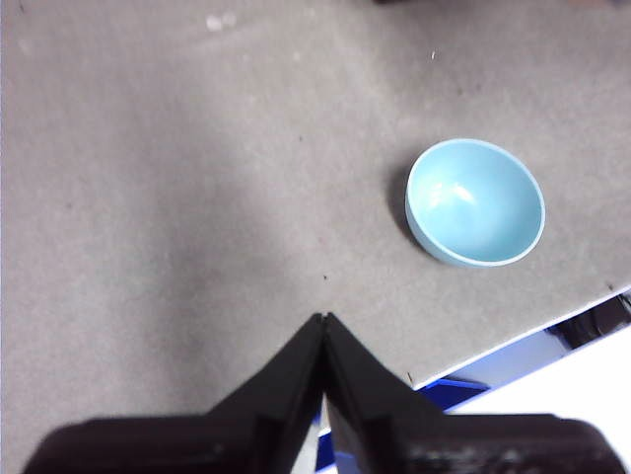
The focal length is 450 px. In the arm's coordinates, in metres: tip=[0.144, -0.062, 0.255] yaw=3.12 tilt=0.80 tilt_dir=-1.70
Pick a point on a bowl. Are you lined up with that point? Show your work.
Bowl: at (475, 201)
Going straight down, the gripper lands at: (291, 412)
Gap right in the picture ~ 0.172 m
Gap up in the picture ~ 0.187 m
Picture right, in the arm's axes = (cos(yaw), sin(yaw)) = (cos(3.12), sin(3.12)) = (-1.000, 0.022)
Picture up, in the arm's axes = (-sin(yaw), cos(yaw)) = (-0.022, -1.000)
Move = gap right * picture right + gap up * picture up = 0.172 * (-1.000, 0.022) + 0.187 * (-0.022, -1.000) = (-0.176, -0.183) m
Target = tip + move = (0.144, -0.062) + (-0.176, -0.183) = (-0.032, -0.245) m
Length of the move = sqrt((-0.176)**2 + (-0.183)**2) = 0.254 m
Lined up (within 0.02 m)? 0.254 >= 0.02, so no
